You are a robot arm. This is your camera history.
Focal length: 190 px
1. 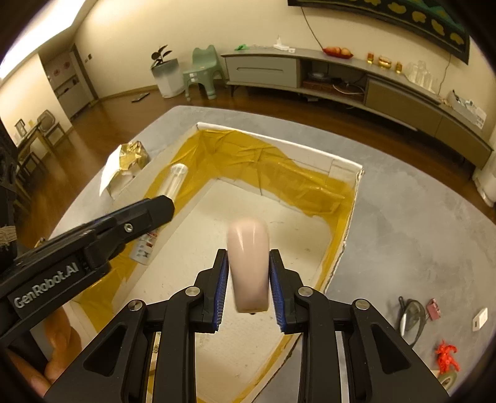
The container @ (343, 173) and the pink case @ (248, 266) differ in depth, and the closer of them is the pink case.
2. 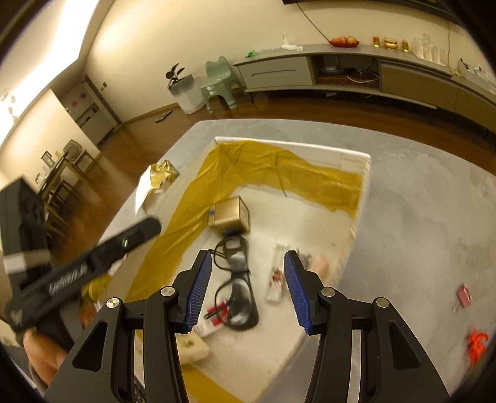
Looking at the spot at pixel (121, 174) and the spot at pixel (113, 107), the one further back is the spot at pixel (113, 107).
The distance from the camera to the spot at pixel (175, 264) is 0.280 metres.
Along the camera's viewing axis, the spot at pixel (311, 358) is 0.163 metres out.
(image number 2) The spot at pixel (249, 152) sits 0.261 metres from the camera.
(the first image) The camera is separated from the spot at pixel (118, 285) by 0.215 metres.
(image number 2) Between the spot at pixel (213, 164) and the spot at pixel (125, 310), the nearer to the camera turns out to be the spot at pixel (125, 310).
